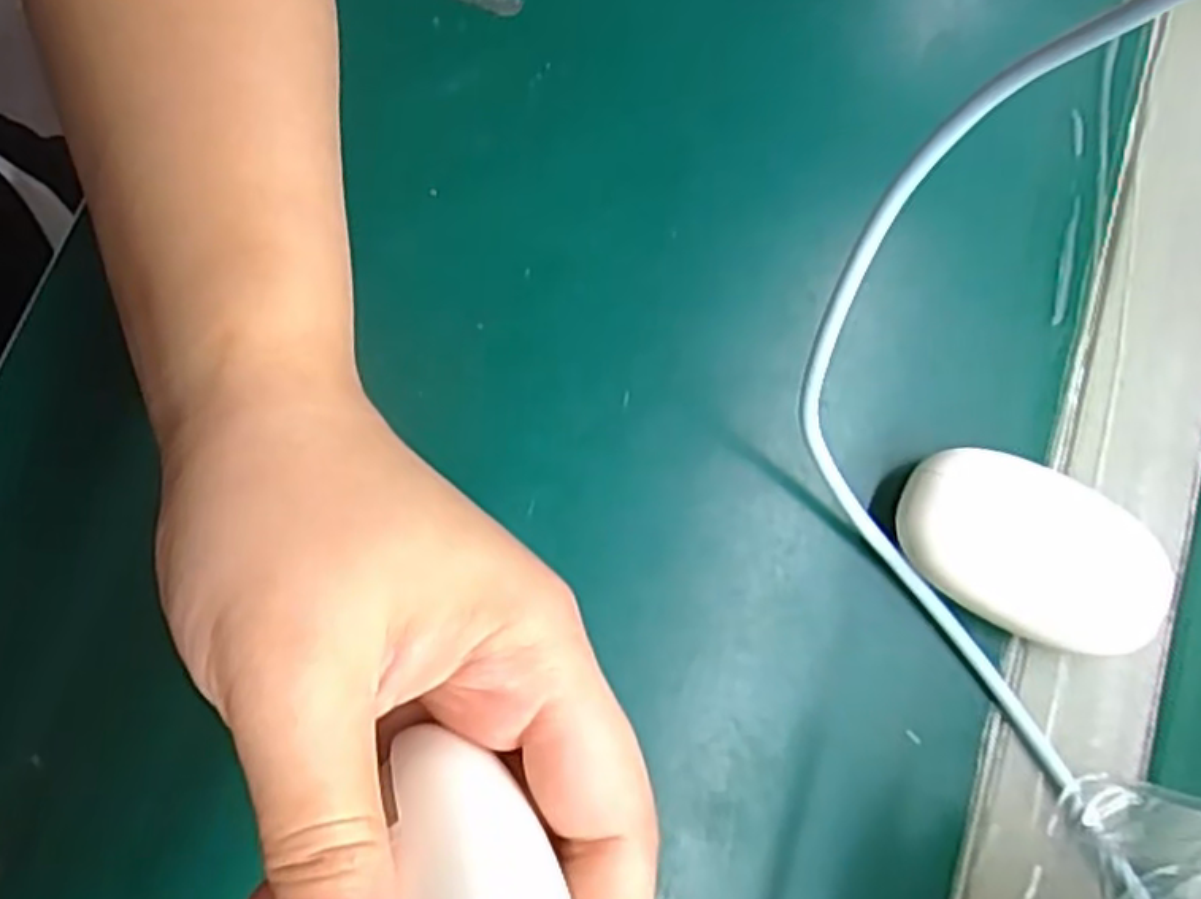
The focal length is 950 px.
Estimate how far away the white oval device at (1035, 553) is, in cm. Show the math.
Edge pixels: (902, 489), (1166, 621)
Physical size ~ 8.1 cm
Size in pixels = sqrt((1166 - 902)**2 + (621 - 489)**2) = 295 px
Distance from the camera = focal length * physical size / size in pixels = 950 * 8.1 / 295 = 26.1 cm
